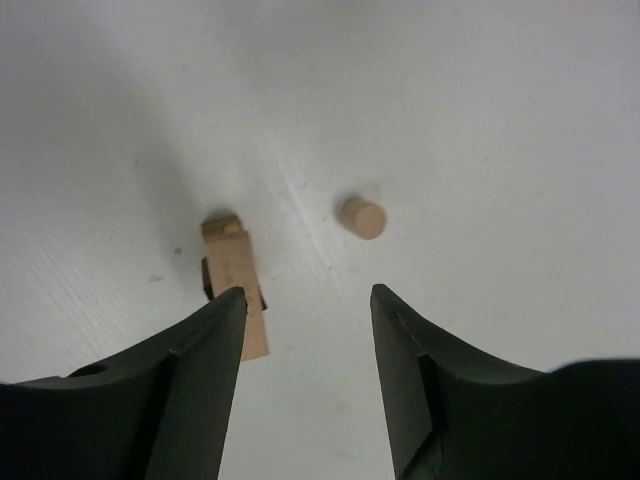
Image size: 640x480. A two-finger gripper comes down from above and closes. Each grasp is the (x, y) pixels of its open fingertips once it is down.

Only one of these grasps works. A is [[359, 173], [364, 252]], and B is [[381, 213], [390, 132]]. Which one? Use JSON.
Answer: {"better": "A", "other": "finger_hits_object"}

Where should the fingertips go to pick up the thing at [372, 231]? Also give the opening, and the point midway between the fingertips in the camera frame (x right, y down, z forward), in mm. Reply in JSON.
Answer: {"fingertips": [[343, 242], [372, 188]], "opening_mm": 51, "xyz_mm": [30, -23, 328]}

